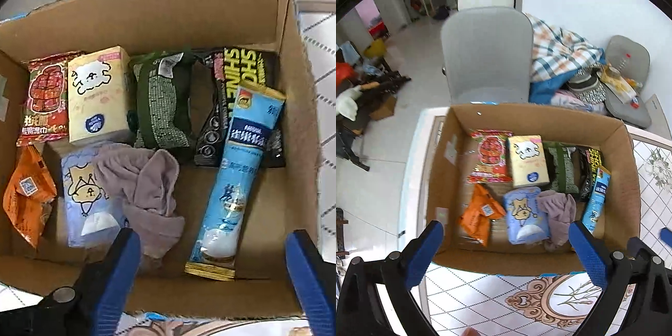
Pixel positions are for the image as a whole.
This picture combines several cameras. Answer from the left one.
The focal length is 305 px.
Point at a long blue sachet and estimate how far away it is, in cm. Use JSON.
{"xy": [240, 177], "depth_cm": 25.0}
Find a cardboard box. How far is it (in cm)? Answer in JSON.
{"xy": [304, 128], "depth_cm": 20.6}
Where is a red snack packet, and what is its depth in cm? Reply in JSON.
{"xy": [44, 97], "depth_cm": 30.5}
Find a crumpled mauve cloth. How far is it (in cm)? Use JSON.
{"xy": [150, 196], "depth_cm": 24.7}
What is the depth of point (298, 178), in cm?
22.7
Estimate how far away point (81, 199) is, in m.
0.276
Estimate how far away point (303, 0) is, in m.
0.320
